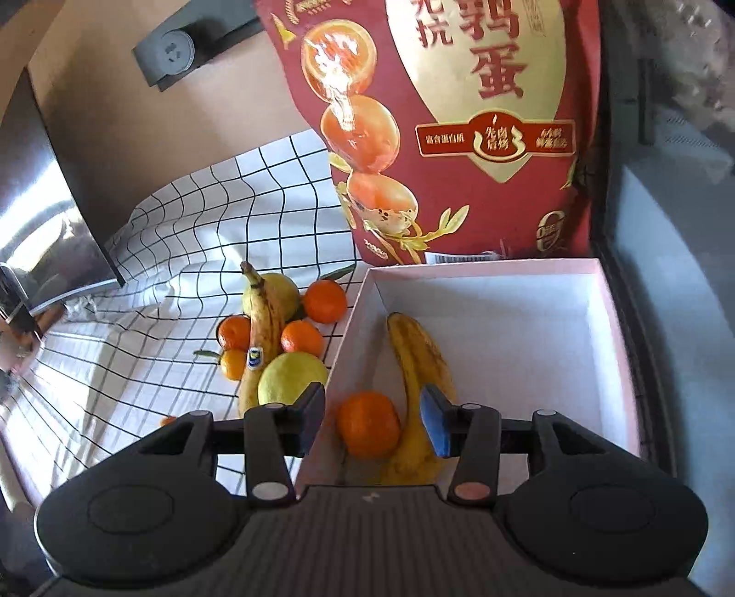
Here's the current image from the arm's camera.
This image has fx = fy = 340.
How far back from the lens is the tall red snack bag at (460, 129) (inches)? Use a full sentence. Measured from the camera, the tall red snack bag at (460, 129) is 8.5 inches away.
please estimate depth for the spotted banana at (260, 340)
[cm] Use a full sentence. From the lens, the spotted banana at (260, 340) is about 31.8 centimeters away.
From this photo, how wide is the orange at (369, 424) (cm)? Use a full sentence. Side to side, the width of the orange at (369, 424) is about 4.4 centimeters.
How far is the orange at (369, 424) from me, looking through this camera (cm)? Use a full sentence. From the viewpoint of this photo, the orange at (369, 424) is 22.2 centimeters away.
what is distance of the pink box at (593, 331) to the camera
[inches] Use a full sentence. The distance between the lens and the pink box at (593, 331) is 9.7 inches.
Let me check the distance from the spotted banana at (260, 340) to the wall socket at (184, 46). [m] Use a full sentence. The distance separating the spotted banana at (260, 340) and the wall socket at (184, 46) is roughly 0.352 meters.
